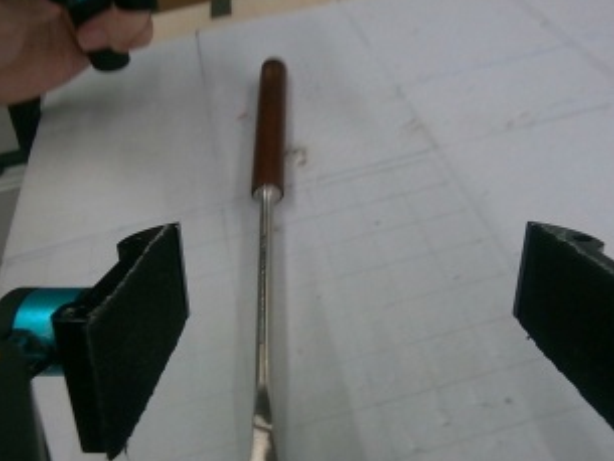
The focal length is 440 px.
Of the point at (280, 292) and the point at (383, 97), which lies nearer to the camera? Answer: The point at (280, 292)
How far is it from the point at (383, 97) over to the point at (280, 292) (centimeters)? Answer: About 15.3 centimetres
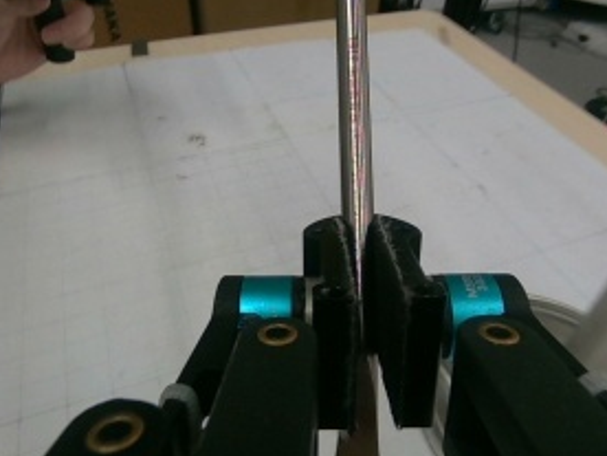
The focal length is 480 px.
Of the point at (311, 349) and the point at (337, 126), which lies nearer to the camera? Answer: The point at (311, 349)
How far is it from the point at (599, 327) over to the point at (337, 126) (centimeters)? Answer: About 30.5 centimetres
